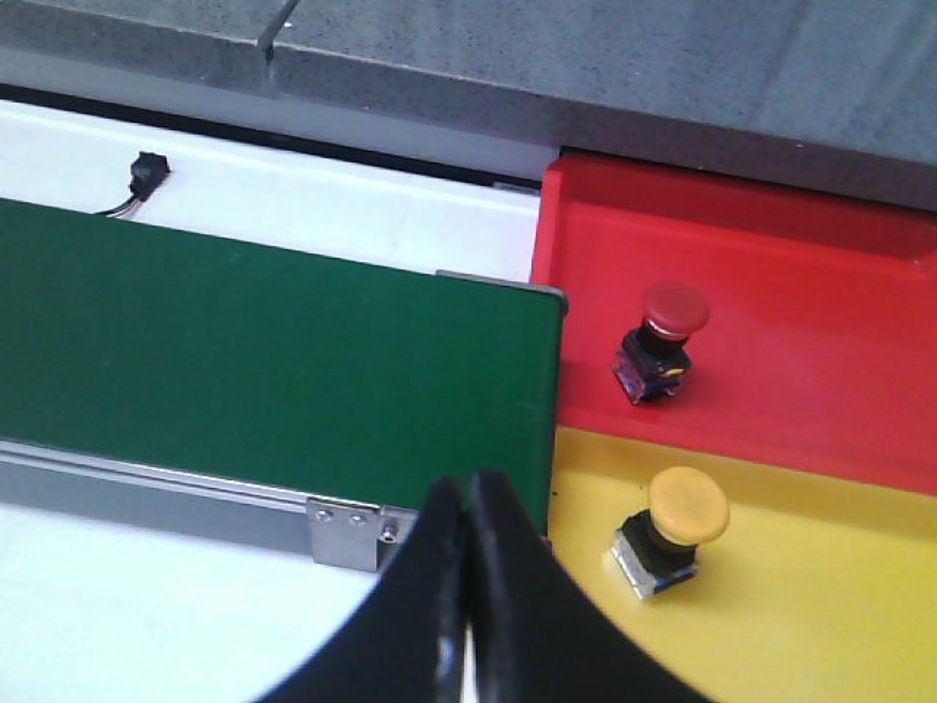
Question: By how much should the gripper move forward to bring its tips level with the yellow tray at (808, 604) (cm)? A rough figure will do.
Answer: Estimated 22 cm.

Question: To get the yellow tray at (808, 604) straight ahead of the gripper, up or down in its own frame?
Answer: Go down.

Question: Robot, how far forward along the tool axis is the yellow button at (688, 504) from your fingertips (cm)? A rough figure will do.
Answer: It's 19 cm.

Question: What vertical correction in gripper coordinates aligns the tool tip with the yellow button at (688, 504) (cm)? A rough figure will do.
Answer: Go 12 cm down.

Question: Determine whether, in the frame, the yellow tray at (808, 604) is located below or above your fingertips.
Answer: In the frame, the yellow tray at (808, 604) is below the fingertips.

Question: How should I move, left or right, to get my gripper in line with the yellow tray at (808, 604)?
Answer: Right, judging by the image.

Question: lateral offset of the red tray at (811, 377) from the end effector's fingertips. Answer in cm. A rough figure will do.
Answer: Looks like 23 cm right.

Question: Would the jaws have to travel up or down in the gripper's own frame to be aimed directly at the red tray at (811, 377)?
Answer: Go down.

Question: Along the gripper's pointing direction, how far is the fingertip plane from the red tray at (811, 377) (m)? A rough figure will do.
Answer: 0.35 m from the fingertips.

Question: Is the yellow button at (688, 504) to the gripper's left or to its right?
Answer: Right, I think.

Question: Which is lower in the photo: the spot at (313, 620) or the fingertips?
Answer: The spot at (313, 620) is lower in the photo.

